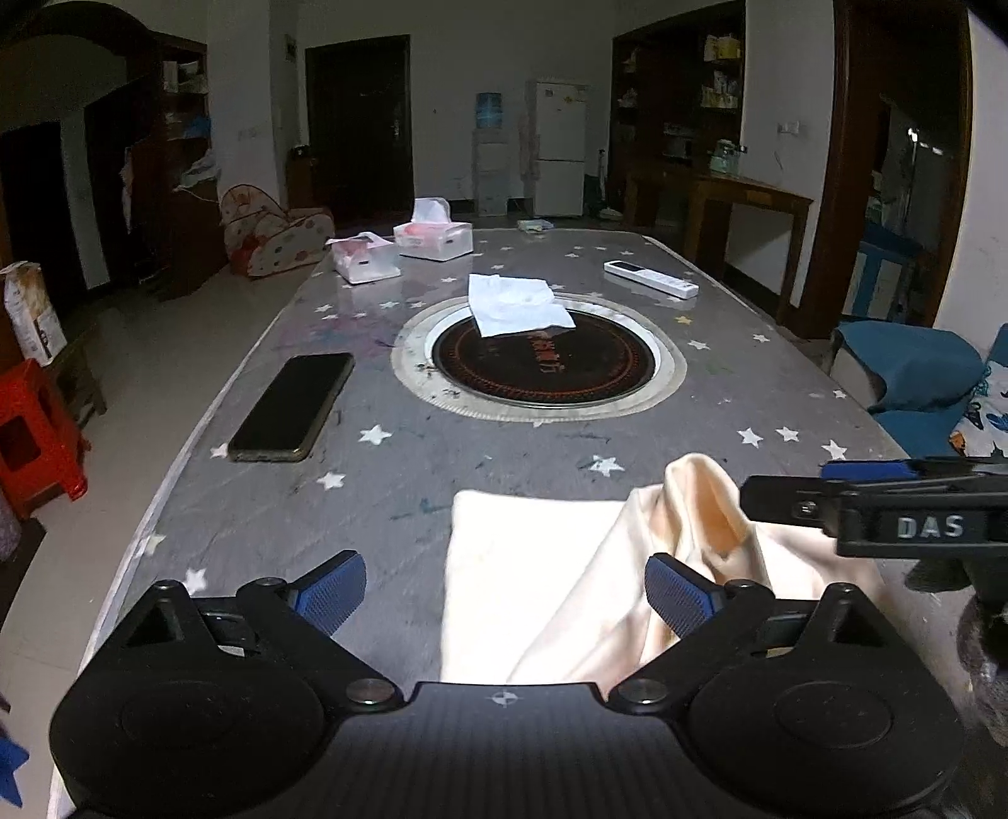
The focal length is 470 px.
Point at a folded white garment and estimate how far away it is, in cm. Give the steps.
Location: (517, 303)
Endpoints: (469, 307), (555, 297)
Apparent span = √((555 − 469)² + (307 − 297)²) = 87 px
Physical span ≈ 11.2 cm
Depth = focal length × physical span ÷ apparent span = 470 × 11.2 ÷ 87 = 60.5 cm
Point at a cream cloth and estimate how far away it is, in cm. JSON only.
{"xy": [542, 586], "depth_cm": 24.8}
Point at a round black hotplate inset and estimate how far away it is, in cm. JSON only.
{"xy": [542, 366], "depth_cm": 46.6}
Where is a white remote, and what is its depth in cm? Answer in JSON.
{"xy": [652, 279], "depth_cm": 65.0}
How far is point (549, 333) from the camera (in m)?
0.530
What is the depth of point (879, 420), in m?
0.914
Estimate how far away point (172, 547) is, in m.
0.263
